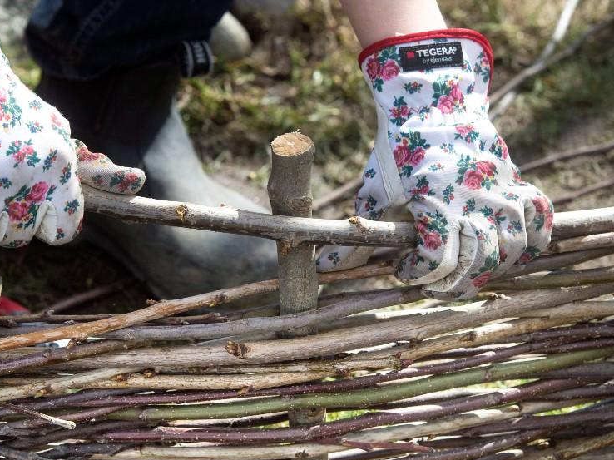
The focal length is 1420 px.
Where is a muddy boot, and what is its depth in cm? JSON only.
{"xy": [170, 175], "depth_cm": 152.8}
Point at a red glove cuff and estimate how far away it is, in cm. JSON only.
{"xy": [429, 37], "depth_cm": 114.0}
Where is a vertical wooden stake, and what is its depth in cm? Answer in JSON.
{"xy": [296, 254], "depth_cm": 108.7}
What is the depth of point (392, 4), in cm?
116.5
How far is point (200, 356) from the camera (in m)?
1.114
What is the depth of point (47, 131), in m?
1.040
